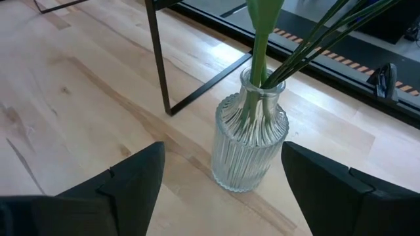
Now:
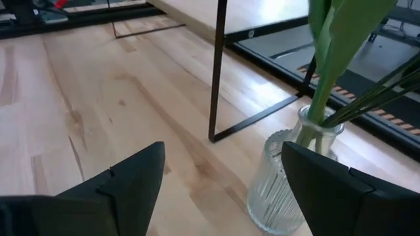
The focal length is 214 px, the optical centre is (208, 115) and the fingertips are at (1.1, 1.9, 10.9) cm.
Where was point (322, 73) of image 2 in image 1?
[257, 31]
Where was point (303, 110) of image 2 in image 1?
[245, 73]
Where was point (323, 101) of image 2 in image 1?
[261, 63]
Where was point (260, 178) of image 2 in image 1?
[217, 144]
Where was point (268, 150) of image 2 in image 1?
[219, 117]
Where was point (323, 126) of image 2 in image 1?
[265, 87]
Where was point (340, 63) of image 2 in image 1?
[270, 21]
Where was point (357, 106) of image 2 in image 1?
[294, 60]
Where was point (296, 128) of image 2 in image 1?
[242, 92]
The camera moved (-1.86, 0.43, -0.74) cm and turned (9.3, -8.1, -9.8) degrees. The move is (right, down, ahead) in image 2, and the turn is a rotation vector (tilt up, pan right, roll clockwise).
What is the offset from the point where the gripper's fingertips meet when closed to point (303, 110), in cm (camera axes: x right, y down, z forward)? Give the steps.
In image 1: (245, 73)
Lens distortion: small
Corrected for the turn = (245, 73) rotated by (-9.3, 8.1, 9.8) degrees = (280, 117)
Disparity in x = 280 - 303 = -23 px
Pixels from centre = 280 - 208 = 72 px
Depth = (focal length * move right - pixels from centre * move ahead) / disparity = (214 * (-1.86) - 72 * (-0.74)) / (-23) = (-398.04 - (-53.28)) / (-23) = -344.76 / (-23) = 15.0 cm
Right of the camera = (x - centre x) * depth / focal length = (303 - 208) * 15.0 / 214 = 6.7 cm
Down from the camera = (y - centre y) * depth / focal length = (110 - 115) * 15.0 / 214 = -0.4 cm
Offset = (right, down, depth) - fingertips = (6.7, -0.4, 15.0) - (1.1, 1.9, 10.9) = (5.6, -2.3, 4.1) cm
Would closing now pinch that exact spot? no
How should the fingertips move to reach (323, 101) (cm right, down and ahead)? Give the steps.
In image 1: (261, 63)
Lens distortion: small
Corrected for the turn = (261, 63) rotated by (-9.3, 8.1, 9.8) degrees = (298, 110)
Disparity in x = 298 - 323 = -25 px
Pixels from centre = 298 - 208 = 90 px
Depth = (focal length * move right - pixels from centre * move ahead) / disparity = (214 * (-1.86) - 90 * (-0.74)) / (-25) = (-398.04 - (-66.6)) / (-25) = -331.44 / (-25) = 13.3 cm
Right of the camera = (x - centre x) * depth / focal length = (323 - 208) * 13.3 / 214 = 7.1 cm
Down from the camera = (y - centre y) * depth / focal length = (101 - 115) * 13.3 / 214 = -0.9 cm
Offset = (right, down, depth) - fingertips = (7.1, -0.9, 13.3) - (1.1, 1.9, 10.9) = (6.0, -2.8, 2.4) cm
Would closing now pinch that exact spot? no
